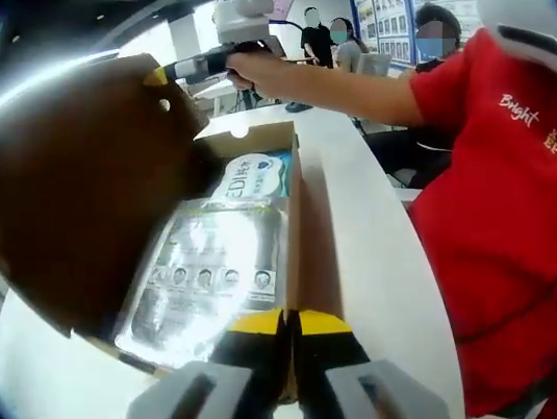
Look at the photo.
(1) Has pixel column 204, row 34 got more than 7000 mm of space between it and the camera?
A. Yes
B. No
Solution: B. No
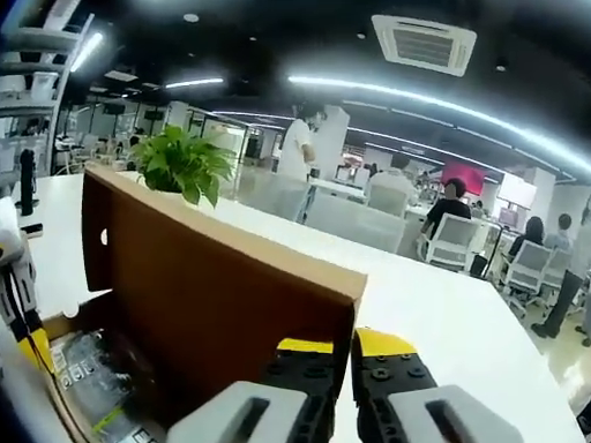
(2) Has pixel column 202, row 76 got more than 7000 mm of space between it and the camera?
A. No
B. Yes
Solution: A. No
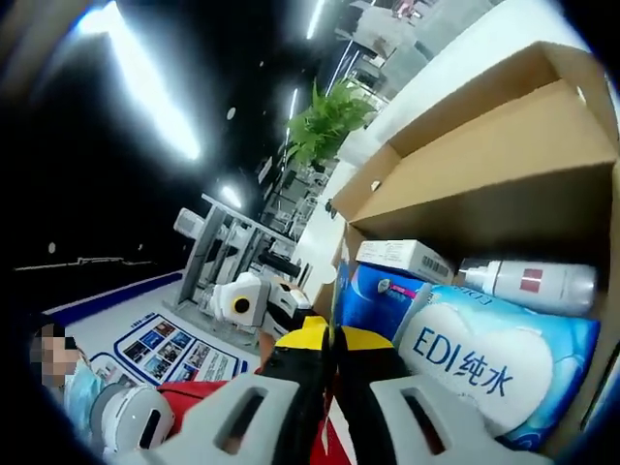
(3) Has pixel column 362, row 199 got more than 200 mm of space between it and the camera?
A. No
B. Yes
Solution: B. Yes
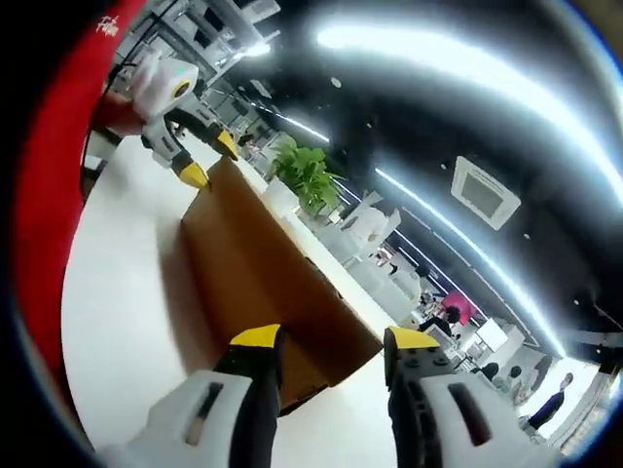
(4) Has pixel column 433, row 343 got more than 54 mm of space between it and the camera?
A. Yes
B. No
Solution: A. Yes
